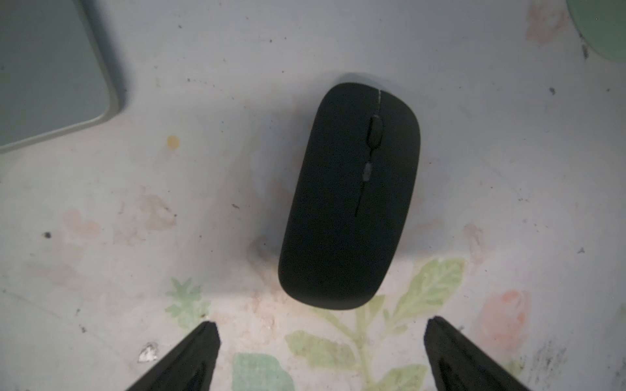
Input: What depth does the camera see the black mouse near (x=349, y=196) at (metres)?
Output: I'd say 0.106 metres.
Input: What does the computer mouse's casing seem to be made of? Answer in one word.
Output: Plastic
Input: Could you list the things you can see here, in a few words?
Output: Black mouse, grey flat object, pale green object, floral-patterned surface, two dark gripper fingers
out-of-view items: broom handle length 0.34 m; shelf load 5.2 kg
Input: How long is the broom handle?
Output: The broom handle is 0.34 m long.
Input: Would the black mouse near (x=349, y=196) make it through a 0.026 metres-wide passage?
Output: No.
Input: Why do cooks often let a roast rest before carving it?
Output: Resting helps the meat hold on to more of its juices when it's cut.
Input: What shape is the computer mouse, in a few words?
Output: A long, rounded oblong
